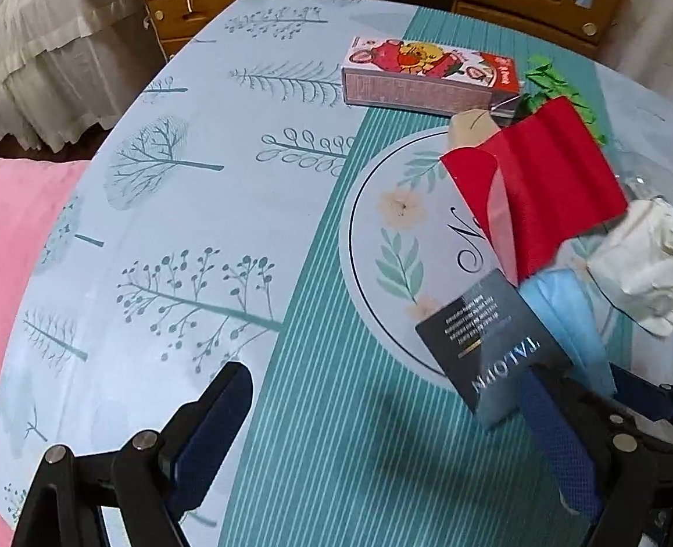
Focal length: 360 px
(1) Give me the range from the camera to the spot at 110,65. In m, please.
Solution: 0.801 metres
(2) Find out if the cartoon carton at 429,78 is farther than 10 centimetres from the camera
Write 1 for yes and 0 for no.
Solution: 1
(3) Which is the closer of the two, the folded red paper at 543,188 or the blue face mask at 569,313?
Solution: the blue face mask
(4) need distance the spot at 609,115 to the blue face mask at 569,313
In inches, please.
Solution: 10.0 inches
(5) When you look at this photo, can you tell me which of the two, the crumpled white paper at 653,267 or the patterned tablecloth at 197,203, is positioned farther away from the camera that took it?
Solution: the patterned tablecloth
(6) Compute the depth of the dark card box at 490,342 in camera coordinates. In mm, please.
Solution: 176 millimetres
